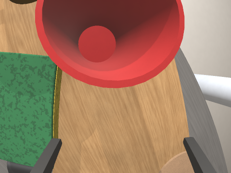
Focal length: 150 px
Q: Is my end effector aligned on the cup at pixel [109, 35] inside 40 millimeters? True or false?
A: False
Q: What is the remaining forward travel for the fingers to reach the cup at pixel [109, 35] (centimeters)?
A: Approx. 9.0 centimeters
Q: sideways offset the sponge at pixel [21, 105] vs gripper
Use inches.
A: Left: 3.4 inches
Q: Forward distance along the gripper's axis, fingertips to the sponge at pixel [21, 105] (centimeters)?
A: Approx. 2.2 centimeters
